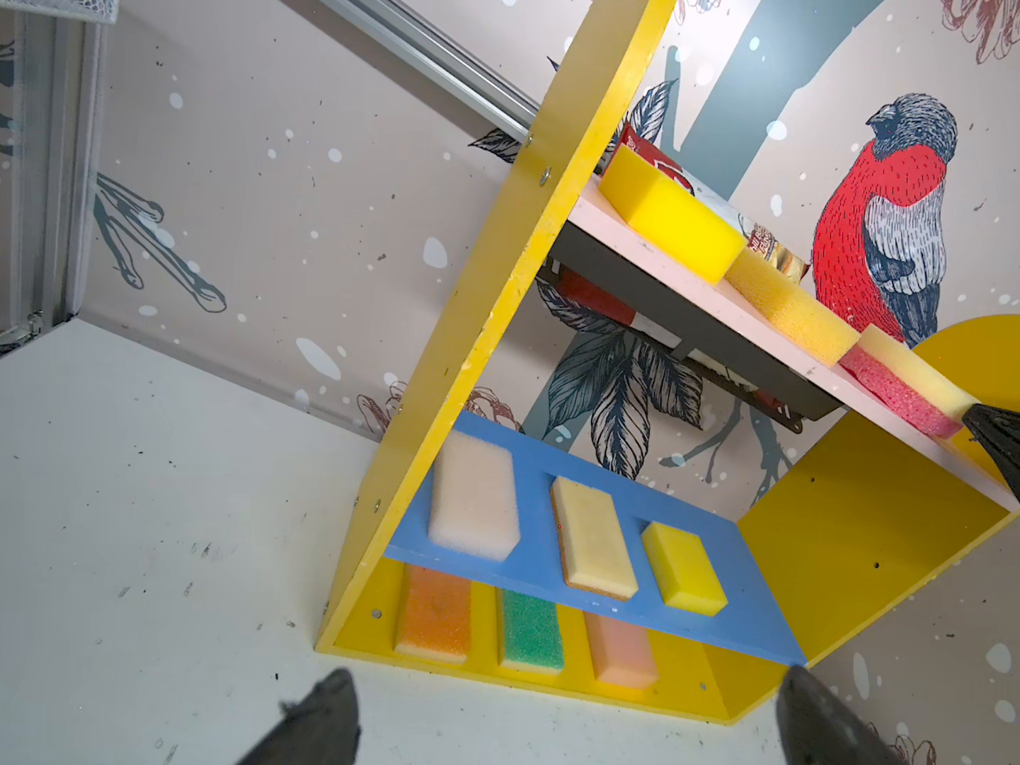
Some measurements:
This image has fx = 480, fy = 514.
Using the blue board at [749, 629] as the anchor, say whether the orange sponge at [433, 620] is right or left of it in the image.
left
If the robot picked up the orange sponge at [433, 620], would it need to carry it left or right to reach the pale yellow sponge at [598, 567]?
right
